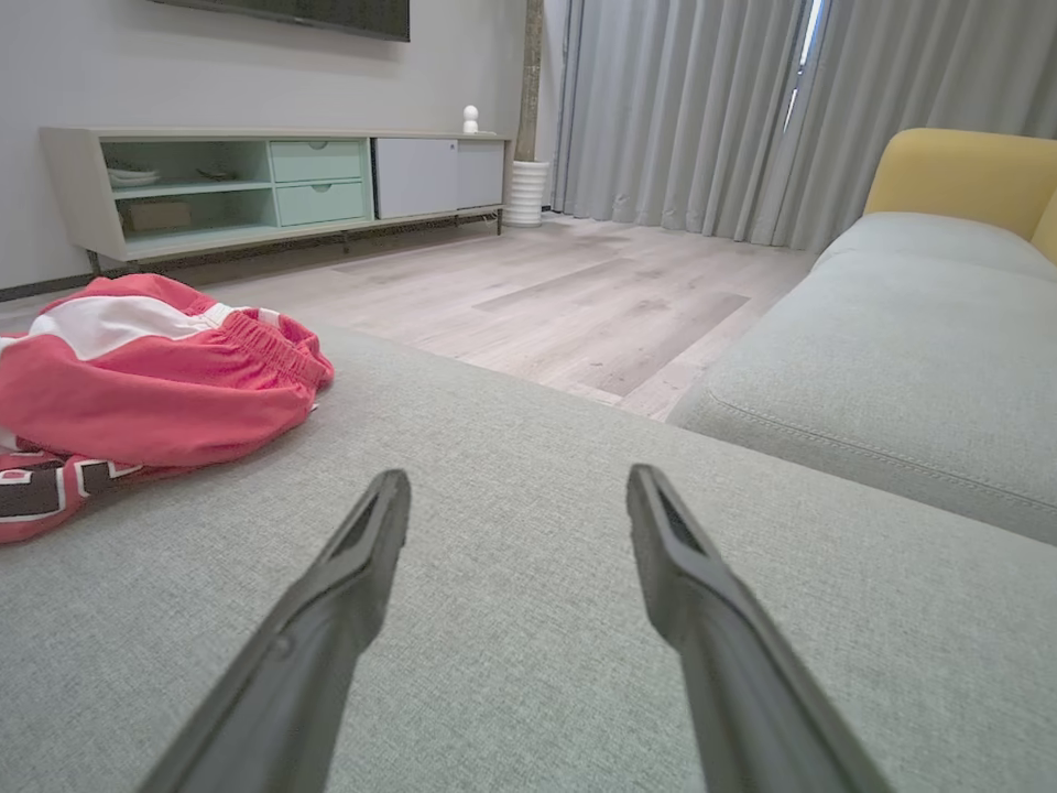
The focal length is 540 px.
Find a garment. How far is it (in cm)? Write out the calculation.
Pixel: (154, 381)
Opposite edges: (29, 330), (91, 495)
Apparent size = √((91 - 29)² + (495 - 330)²) = 176 px
True size ≈ 8.5 cm
Distance = focal length × true size / apparent size = 540 × 8.5 / 176 = 26.1 cm
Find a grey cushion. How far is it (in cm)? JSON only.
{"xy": [18, 662], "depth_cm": 20.6}
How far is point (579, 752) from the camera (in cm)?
17.8
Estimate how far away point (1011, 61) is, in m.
2.397
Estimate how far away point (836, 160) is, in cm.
294.0
